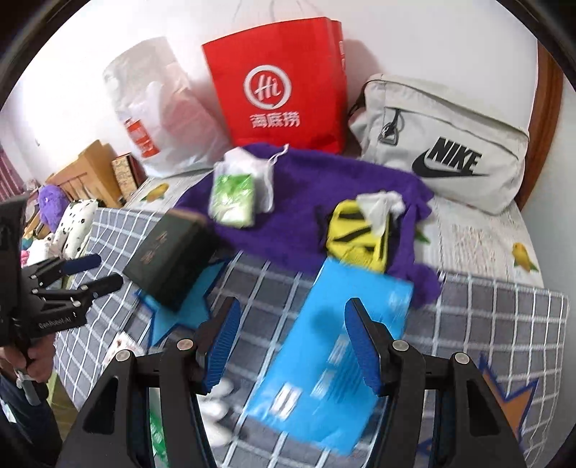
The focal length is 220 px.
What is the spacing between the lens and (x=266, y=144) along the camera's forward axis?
0.398 meters

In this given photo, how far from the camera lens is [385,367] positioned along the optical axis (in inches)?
2.60

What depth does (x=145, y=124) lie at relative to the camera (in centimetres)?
31.1

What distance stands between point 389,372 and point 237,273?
232mm

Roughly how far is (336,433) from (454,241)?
0.930 feet

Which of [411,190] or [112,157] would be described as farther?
[112,157]

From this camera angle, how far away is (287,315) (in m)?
0.233

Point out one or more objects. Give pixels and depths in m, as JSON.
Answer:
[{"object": "purple fleece", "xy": [288, 201], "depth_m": 0.337}, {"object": "blue pack", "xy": [324, 360], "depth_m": 0.146}]

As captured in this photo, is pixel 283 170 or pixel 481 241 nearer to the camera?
pixel 481 241

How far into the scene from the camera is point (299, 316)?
6.91 inches

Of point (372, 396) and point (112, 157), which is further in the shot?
point (112, 157)

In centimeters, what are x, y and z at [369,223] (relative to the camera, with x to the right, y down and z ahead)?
(8.7, -2.5, 24.2)

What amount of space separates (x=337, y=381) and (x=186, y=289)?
8.33 inches

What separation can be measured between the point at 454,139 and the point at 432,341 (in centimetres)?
28.6

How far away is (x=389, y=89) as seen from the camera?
265 mm

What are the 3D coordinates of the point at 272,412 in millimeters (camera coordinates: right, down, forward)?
(-14, 121, 127)

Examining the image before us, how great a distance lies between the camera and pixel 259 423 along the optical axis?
160mm

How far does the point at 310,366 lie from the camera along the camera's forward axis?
145 mm
